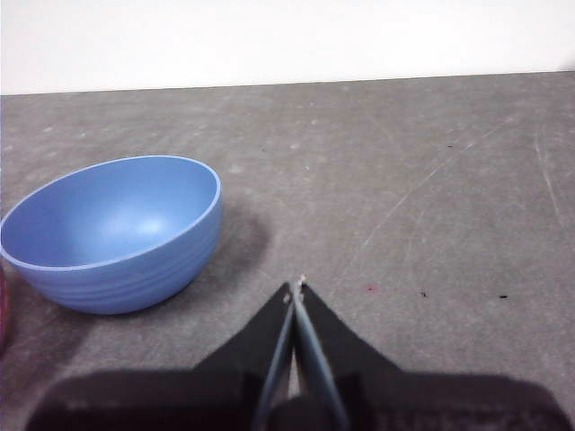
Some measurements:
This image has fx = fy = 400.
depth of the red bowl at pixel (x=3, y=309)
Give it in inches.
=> 10 inches
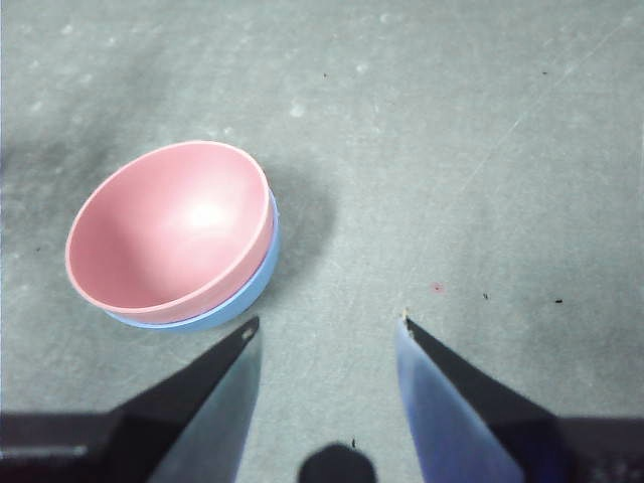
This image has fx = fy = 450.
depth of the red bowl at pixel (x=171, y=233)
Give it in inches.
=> 16 inches
